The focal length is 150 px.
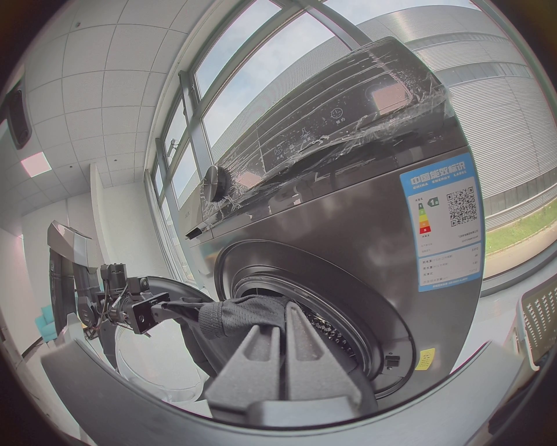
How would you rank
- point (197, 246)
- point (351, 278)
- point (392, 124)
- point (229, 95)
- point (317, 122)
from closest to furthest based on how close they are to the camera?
point (392, 124) → point (317, 122) → point (351, 278) → point (197, 246) → point (229, 95)

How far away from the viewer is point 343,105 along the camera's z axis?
0.10 meters

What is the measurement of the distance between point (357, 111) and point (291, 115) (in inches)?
2.66

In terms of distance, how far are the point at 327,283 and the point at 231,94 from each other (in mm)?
1552

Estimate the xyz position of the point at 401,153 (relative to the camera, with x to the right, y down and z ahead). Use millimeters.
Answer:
(95, -54, 90)

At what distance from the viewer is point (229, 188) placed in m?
0.21

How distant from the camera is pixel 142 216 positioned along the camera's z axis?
282.1cm

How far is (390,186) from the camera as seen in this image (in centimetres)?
10.2

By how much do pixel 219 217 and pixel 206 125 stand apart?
165.3 cm

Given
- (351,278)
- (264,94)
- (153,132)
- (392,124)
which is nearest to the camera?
(392,124)

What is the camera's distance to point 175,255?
9.738ft

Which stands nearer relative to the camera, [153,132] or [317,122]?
[317,122]

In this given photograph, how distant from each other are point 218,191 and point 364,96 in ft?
0.70

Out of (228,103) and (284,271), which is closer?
(284,271)

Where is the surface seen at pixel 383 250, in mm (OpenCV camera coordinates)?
(94, 25, 118)

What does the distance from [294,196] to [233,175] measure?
4.06 inches

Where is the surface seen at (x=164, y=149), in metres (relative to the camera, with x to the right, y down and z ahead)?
(-2.167, -1.368, 2.246)

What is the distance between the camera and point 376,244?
0.12 metres

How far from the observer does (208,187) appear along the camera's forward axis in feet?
0.77

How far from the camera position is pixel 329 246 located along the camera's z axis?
0.15 m

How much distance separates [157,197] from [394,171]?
4.32 meters

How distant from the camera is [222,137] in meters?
1.22

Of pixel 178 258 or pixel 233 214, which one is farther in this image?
pixel 178 258
